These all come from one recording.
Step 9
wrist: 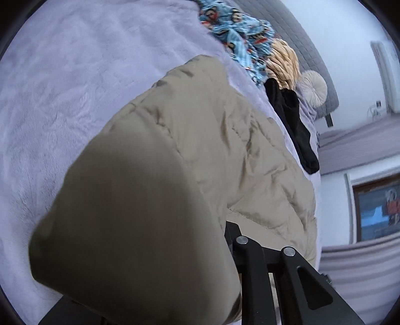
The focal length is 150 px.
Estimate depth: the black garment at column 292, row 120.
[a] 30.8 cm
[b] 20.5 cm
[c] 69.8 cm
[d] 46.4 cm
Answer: d
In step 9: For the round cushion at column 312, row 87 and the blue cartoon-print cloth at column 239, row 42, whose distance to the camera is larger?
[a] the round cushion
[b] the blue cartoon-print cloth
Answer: a
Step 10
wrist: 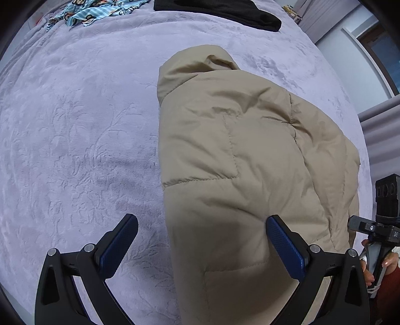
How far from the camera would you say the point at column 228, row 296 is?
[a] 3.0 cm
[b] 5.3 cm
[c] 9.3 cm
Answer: c
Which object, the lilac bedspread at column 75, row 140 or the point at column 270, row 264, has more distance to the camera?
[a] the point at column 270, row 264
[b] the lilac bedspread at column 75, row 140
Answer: b
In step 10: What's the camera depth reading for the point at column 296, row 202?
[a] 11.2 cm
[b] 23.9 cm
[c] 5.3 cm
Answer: a
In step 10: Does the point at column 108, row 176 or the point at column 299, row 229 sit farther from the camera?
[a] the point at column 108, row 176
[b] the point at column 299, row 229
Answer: a
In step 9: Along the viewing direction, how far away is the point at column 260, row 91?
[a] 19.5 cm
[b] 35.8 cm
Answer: b
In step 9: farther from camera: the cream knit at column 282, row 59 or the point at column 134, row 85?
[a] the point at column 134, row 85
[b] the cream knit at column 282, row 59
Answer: b
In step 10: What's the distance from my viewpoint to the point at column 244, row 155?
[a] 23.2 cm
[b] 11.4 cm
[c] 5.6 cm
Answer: b
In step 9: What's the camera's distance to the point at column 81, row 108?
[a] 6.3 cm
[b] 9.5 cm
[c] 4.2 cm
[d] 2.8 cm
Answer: b
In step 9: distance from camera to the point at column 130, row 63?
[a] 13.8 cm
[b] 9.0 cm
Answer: a
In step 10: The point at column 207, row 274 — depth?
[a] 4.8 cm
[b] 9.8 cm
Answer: b
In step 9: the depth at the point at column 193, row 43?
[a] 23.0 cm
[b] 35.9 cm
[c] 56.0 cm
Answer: a
